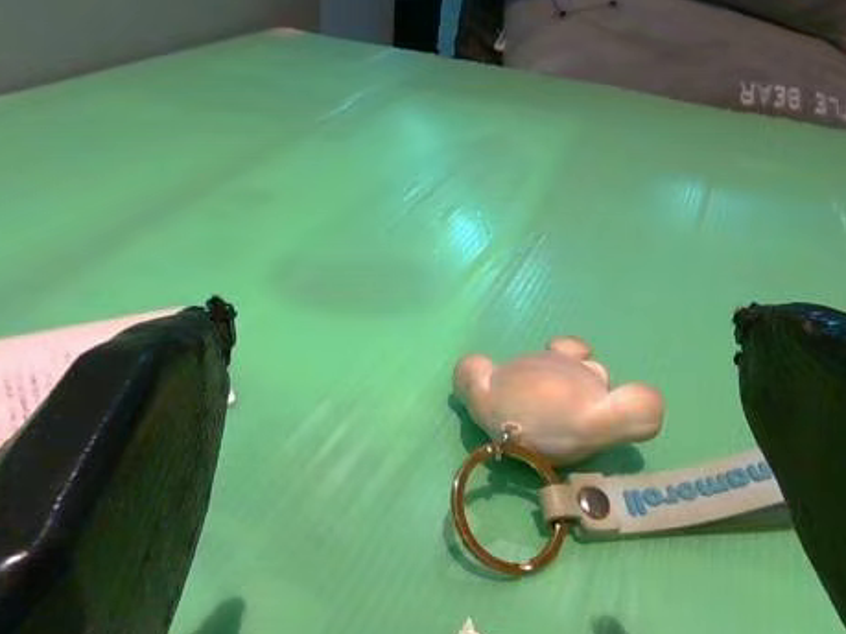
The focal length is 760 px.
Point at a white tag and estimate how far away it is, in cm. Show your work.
Location: (730, 487)
Endpoints: (658, 472), (665, 528)
Size in pixels = √((665 - 658)² + (528 - 472)²) = 56 px
Actual size ≈ 1.4 cm
Distance from the camera = focal length × actual size / size in pixels = 760 × 1.4 / 56 = 19.0 cm
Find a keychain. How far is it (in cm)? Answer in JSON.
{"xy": [550, 410], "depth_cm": 18.3}
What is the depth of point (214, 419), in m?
0.097
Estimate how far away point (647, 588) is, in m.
0.168
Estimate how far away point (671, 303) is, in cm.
28.3
